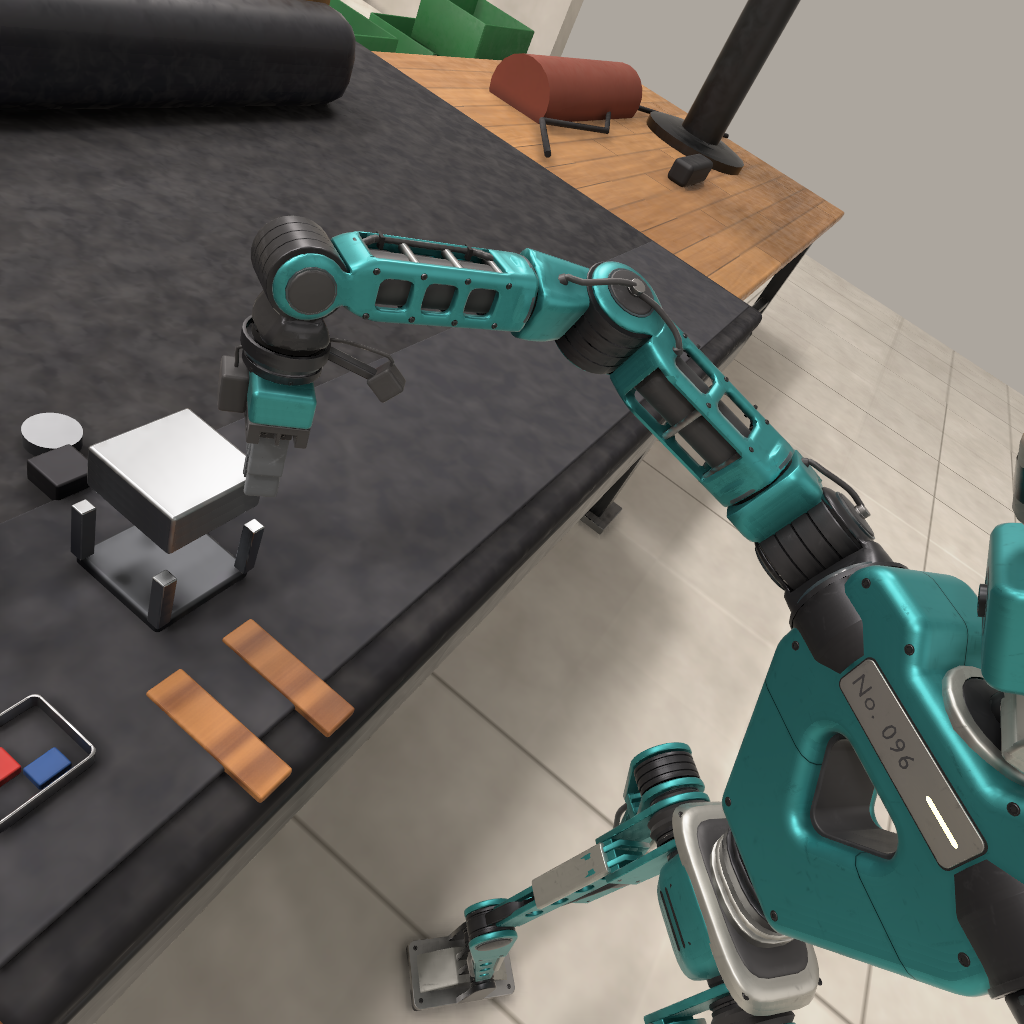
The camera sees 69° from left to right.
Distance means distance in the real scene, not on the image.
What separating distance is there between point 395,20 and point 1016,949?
19.568ft

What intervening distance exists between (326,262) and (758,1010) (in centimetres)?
81.3

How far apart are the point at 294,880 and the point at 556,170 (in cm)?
219.7

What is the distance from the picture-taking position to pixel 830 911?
615 mm

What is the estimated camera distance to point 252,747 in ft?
2.264

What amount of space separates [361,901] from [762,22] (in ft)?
11.834

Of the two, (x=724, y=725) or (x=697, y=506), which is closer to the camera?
(x=724, y=725)

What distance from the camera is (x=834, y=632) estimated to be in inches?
25.04

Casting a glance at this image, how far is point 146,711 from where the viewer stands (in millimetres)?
678

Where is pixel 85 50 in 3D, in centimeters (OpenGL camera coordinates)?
(-74.1, 80.2, -128.3)

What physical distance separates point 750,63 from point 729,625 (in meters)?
2.502

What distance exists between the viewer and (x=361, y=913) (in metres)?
1.460

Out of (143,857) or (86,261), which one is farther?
(86,261)

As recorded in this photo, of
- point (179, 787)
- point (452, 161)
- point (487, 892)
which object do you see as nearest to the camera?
point (179, 787)

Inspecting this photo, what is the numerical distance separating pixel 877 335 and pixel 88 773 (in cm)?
614.6

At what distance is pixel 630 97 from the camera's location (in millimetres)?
3318

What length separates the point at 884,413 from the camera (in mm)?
4552

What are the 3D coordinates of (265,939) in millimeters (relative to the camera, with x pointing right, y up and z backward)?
(-456, -791, -1365)

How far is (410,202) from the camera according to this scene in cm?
171.4

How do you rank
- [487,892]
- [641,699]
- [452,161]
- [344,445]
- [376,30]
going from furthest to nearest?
1. [376,30]
2. [641,699]
3. [452,161]
4. [487,892]
5. [344,445]

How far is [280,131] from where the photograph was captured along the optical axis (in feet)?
5.570

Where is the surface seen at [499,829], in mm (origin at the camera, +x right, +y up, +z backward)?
(-29, -729, -1695)

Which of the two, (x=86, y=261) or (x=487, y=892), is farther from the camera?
(x=487, y=892)
